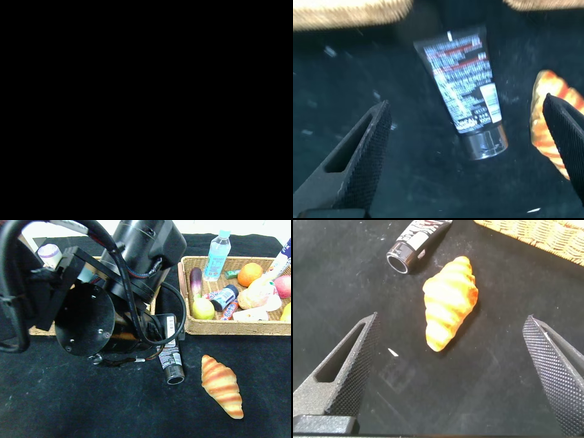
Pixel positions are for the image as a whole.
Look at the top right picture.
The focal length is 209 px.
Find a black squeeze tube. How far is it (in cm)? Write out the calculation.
Pixel: (464, 93)
Edges: (448, 31), (473, 159)
Size in pixels = √((473 - 448)² + (159 - 31)²) = 130 px
Real size ≈ 13.3 cm
Distance from the camera = focal length × real size / size in pixels = 209 × 13.3 / 130 = 21.4 cm
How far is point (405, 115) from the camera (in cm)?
22.1
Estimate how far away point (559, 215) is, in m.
0.311
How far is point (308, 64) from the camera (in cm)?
18.9
